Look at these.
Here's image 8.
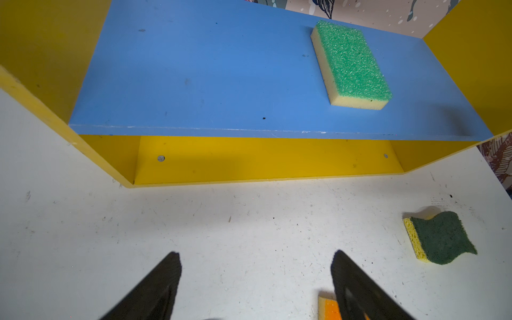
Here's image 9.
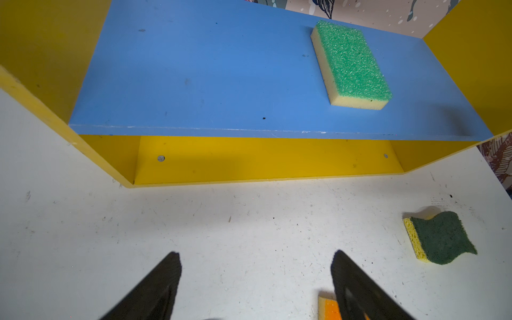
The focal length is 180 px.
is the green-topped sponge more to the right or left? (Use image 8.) Right.
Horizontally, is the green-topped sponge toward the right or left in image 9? Right.
